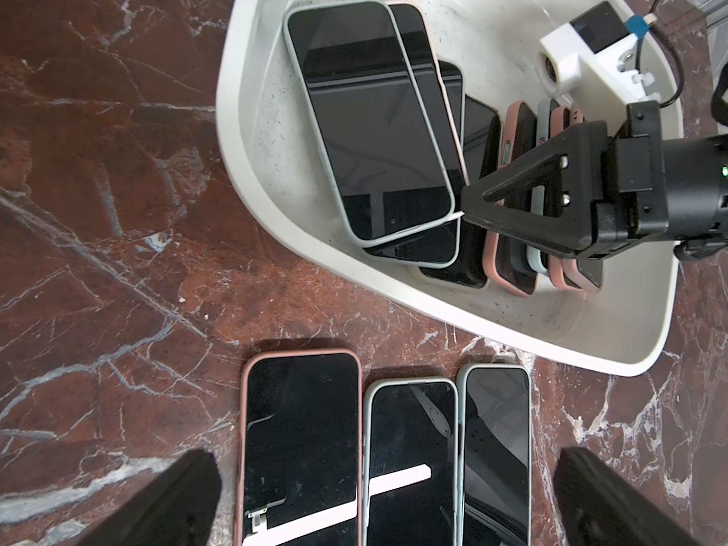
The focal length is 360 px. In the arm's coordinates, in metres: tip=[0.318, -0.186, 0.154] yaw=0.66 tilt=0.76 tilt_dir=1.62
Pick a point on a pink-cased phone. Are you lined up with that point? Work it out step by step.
Pink-cased phone: at (315, 352)
Spot straight below the gripper: (278, 385)
Offset right in the image ~ 0.022 m
Offset up in the image ~ 0.017 m
Image right, in the arm's axes = (cos(yaw), sin(yaw)) = (cos(0.66), sin(0.66)) = (0.790, 0.613)
Image up, in the arm's axes = (-sin(yaw), cos(yaw)) = (-0.613, 0.790)
Move = offset right * image right + offset up * image up = 0.022 * (0.790, 0.613) + 0.017 * (-0.613, 0.790) = (0.007, 0.027) m
New position = tip + move = (0.318, -0.186) + (0.007, 0.027) = (0.325, -0.159) m
Length of the move = sqrt(0.007**2 + 0.027**2) = 0.028 m
Lined up (within 0.02 m)? 0.028 >= 0.02, so no
